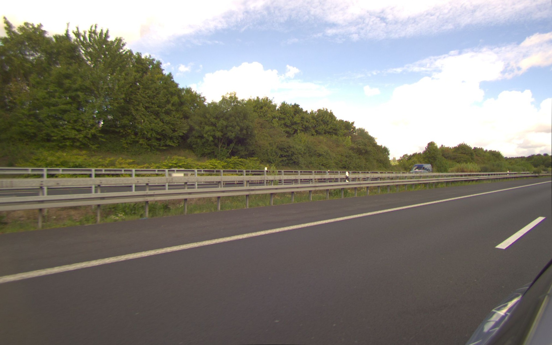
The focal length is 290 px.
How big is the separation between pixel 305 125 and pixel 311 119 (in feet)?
18.7

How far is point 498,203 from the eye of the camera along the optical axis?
1249 centimetres

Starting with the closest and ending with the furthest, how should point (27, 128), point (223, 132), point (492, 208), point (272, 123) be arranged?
point (492, 208)
point (27, 128)
point (223, 132)
point (272, 123)

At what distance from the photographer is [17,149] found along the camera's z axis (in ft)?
79.7

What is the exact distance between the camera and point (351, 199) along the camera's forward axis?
44.5ft

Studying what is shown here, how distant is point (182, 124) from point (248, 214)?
26377 mm

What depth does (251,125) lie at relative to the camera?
35647 mm

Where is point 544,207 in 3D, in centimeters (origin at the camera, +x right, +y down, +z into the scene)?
(1080, 147, 1132)

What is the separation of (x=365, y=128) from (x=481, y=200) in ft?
186

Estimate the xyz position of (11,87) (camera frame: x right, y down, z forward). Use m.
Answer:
(-22.98, -6.89, 25.14)

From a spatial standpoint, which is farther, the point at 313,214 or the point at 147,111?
the point at 147,111

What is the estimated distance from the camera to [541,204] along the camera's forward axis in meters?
12.5

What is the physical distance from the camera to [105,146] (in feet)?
95.7

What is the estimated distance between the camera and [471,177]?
2973cm

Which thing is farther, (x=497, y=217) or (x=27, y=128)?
(x=27, y=128)

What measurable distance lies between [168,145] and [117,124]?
239 inches

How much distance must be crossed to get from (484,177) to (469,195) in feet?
69.1

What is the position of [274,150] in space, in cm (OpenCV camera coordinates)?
(24, -257, 4000)

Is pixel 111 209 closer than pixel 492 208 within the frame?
Yes

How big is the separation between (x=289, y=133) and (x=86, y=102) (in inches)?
1337

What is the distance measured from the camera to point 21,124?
24.9 meters

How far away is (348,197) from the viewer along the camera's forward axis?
14.2m

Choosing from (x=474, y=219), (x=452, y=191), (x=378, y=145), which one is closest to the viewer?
(x=474, y=219)
